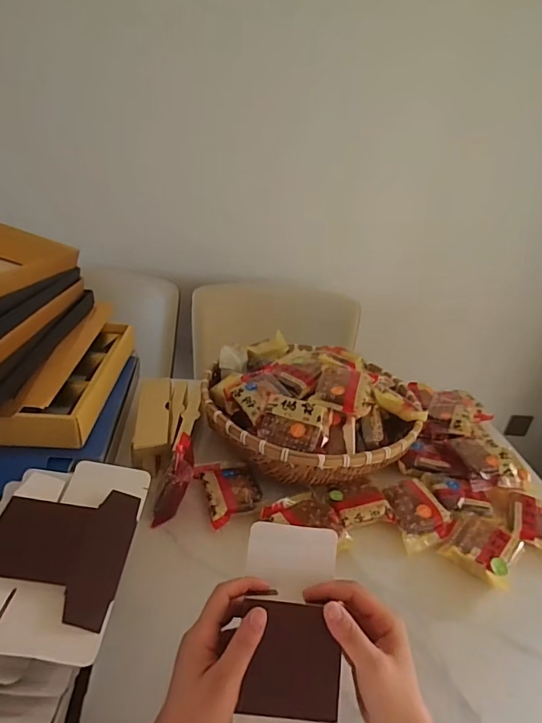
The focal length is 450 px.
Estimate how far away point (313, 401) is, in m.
0.689
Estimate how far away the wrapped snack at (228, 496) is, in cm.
64.8
